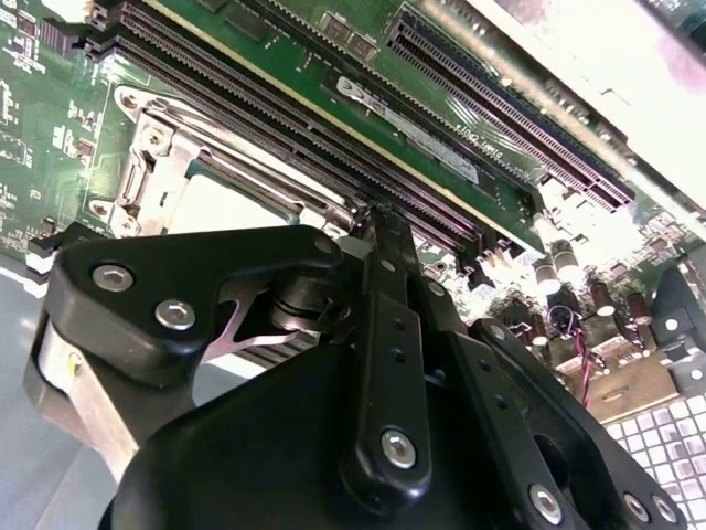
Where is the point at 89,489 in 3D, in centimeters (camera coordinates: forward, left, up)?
(17.7, 10.8, -9.4)

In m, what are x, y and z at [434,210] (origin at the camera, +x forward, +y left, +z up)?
(0.152, -0.029, 0.018)

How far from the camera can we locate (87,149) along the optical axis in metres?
0.158

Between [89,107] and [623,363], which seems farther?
[623,363]

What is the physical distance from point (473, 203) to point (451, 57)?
38 mm

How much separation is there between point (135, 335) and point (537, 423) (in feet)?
0.277

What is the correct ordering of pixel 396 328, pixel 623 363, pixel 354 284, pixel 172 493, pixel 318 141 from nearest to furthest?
1. pixel 172 493
2. pixel 396 328
3. pixel 354 284
4. pixel 318 141
5. pixel 623 363

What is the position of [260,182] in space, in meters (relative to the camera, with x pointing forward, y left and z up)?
(0.154, 0.032, 0.028)

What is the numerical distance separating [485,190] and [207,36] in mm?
82

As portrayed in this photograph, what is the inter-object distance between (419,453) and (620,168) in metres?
0.050

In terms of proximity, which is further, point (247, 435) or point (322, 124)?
point (322, 124)

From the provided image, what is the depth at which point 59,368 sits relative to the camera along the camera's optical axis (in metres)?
0.077

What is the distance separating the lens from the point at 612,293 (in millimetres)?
175

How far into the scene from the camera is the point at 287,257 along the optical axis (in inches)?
4.03

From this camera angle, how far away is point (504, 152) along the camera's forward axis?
0.140 metres

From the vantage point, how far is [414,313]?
10.0 centimetres

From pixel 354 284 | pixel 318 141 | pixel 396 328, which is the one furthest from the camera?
pixel 318 141

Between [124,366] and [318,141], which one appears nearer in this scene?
[124,366]

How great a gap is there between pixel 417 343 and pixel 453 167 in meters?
0.056

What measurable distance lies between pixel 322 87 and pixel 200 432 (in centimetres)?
8.2

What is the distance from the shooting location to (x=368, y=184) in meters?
0.150

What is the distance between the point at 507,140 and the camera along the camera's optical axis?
0.449ft

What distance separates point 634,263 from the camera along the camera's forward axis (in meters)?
0.164
